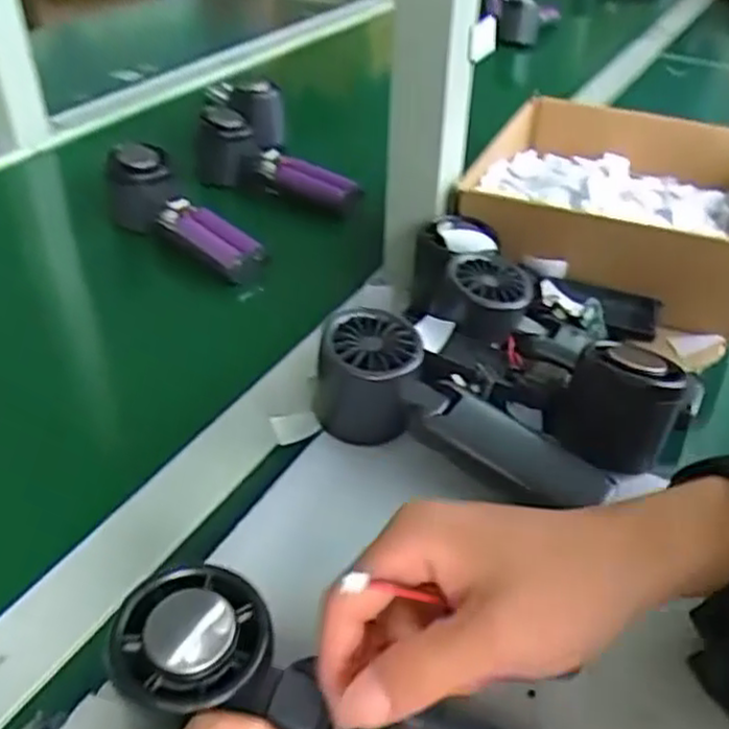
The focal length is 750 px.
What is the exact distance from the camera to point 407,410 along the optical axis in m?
0.38

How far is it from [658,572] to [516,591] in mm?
52

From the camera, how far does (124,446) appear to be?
2.941 feet

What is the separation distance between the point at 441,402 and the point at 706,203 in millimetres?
337

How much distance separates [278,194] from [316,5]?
0.79 m

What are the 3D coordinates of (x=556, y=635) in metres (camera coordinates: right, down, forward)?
(0.060, 0.085, 0.235)

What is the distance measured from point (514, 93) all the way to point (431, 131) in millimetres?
630

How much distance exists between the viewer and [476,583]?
24.5 cm

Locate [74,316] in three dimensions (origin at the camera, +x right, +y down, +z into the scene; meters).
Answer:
(-0.324, -0.053, 0.841)

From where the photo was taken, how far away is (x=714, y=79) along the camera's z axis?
3.410 ft

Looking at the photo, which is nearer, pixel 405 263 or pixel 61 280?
pixel 405 263

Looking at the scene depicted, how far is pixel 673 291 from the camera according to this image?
0.49m

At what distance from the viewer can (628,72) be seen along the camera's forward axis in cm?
107.9

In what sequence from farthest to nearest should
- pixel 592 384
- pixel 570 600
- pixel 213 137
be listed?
pixel 213 137 → pixel 592 384 → pixel 570 600

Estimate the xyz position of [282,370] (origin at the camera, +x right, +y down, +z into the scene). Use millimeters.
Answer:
(-50, 3, 457)

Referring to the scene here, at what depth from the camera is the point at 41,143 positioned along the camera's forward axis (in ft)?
2.47

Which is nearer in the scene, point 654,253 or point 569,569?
point 569,569

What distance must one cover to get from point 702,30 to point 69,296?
1053 mm

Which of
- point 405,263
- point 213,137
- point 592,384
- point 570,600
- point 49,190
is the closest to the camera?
point 570,600

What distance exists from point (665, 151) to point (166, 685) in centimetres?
59.2

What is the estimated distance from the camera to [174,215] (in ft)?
1.89

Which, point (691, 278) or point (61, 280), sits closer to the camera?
point (691, 278)

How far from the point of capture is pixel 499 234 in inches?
20.14
